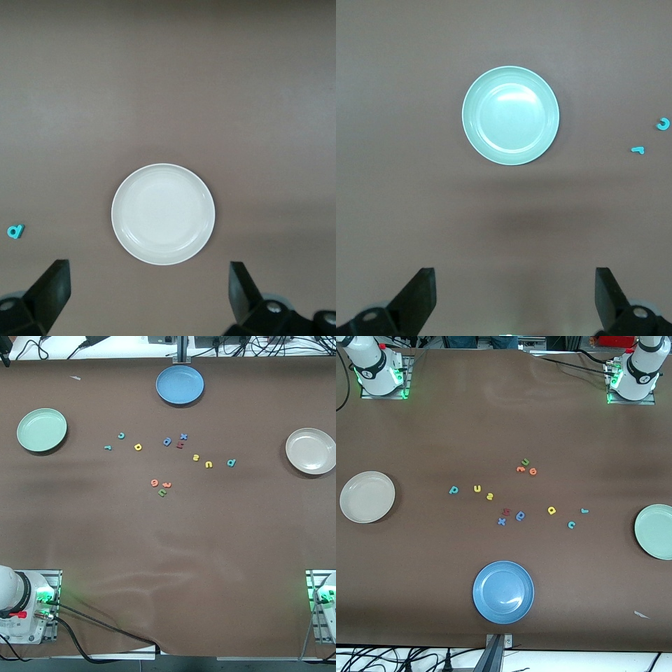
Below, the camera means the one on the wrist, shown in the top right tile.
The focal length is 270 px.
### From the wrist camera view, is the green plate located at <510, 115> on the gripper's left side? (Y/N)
Y

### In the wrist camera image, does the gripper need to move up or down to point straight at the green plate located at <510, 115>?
Up

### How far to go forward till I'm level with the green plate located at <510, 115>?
0.413 m

